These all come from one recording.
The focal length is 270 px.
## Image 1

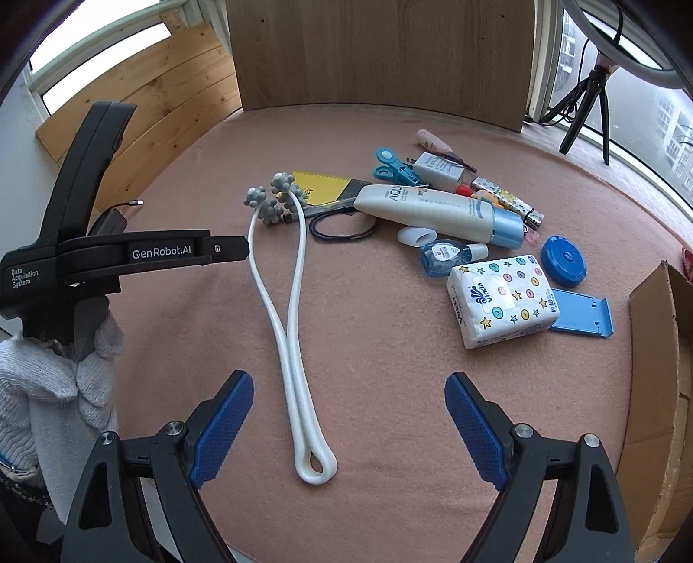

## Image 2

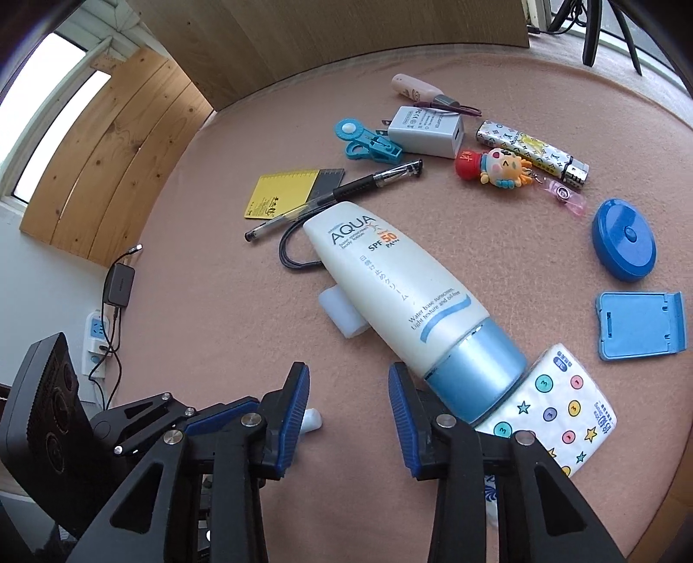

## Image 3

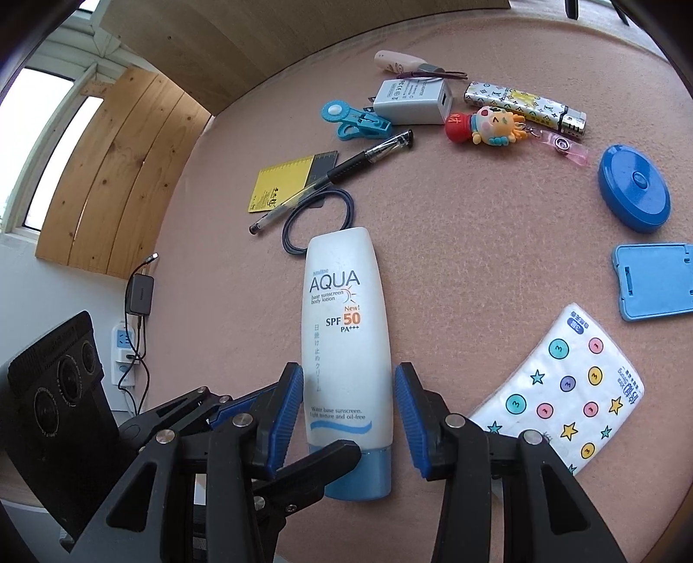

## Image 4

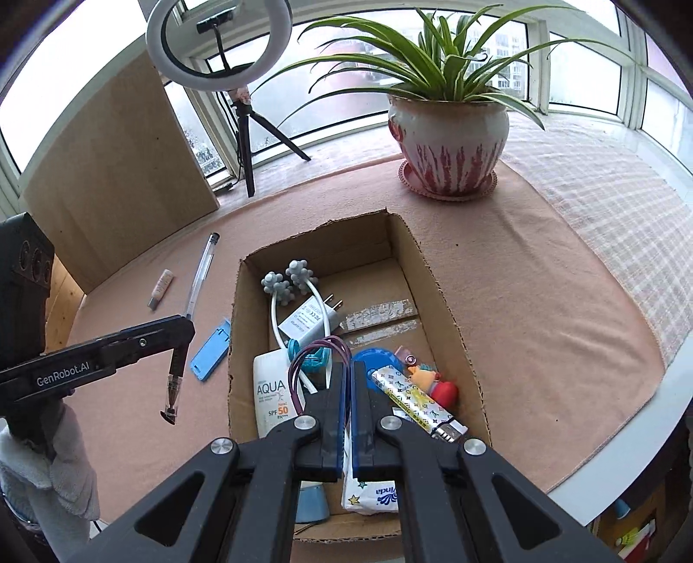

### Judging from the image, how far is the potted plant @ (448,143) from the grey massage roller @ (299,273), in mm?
211 mm.

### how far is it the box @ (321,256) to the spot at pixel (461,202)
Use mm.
206 mm.

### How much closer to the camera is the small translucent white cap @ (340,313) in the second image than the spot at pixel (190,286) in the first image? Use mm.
78 mm.

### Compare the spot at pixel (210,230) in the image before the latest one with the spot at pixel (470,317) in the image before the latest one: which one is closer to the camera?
The spot at pixel (470,317) in the image before the latest one.

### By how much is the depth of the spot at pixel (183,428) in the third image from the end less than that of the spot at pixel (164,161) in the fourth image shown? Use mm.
253 mm.

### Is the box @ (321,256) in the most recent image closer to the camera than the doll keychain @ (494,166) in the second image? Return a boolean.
False

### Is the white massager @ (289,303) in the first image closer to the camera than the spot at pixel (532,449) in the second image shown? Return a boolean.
False

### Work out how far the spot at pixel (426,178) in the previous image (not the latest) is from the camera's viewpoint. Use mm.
140 mm.

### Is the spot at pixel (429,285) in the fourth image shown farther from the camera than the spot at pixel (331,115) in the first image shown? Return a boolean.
False

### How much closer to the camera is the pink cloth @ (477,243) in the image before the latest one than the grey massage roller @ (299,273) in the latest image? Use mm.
128 mm.

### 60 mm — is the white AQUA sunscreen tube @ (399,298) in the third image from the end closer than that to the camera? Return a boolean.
False

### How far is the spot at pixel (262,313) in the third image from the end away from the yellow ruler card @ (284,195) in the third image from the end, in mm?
100 mm.

